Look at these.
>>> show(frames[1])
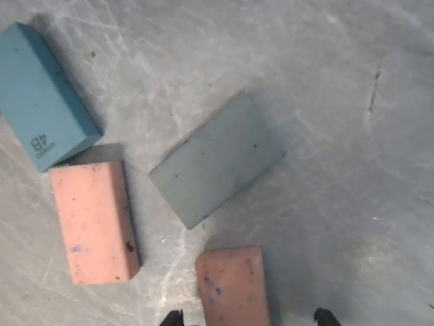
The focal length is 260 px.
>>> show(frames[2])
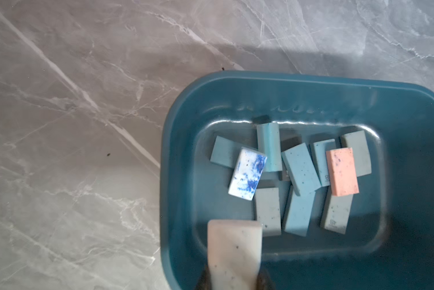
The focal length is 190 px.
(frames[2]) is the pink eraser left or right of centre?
right
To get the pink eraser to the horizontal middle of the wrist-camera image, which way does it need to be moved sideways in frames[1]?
right
